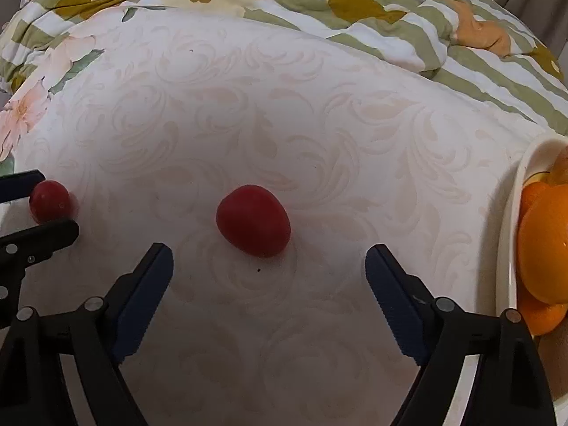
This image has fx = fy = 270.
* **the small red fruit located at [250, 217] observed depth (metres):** 0.11
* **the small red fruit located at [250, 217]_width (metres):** 0.03
